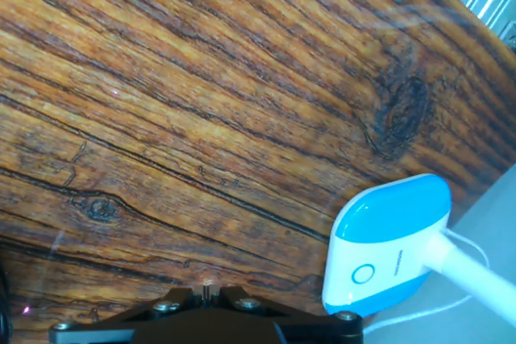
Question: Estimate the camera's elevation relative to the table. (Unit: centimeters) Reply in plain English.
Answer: The lens's height over the table is 29.3cm.

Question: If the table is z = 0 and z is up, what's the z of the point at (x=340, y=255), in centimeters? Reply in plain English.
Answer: The point at (x=340, y=255) is 2.2cm above the table.

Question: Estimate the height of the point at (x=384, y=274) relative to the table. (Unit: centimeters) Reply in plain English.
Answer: The point at (x=384, y=274) is 3.6cm above the table.

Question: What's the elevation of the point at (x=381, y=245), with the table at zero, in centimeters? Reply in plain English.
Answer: Measured up from the table, the point at (x=381, y=245) is at 3.3cm.

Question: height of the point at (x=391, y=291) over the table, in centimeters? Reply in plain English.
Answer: Relative to the table, the height of the point at (x=391, y=291) is 3.4cm.

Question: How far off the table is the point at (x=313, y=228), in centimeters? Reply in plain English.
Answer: The point at (x=313, y=228) is 0.0cm above the table.

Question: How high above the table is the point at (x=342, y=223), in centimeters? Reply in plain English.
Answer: Measured up from the table, the point at (x=342, y=223) is at 1.5cm.

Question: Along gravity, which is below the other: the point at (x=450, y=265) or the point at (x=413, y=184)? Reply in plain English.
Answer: Of the point at (x=450, y=265) and the point at (x=413, y=184), the point at (x=413, y=184) is lower.

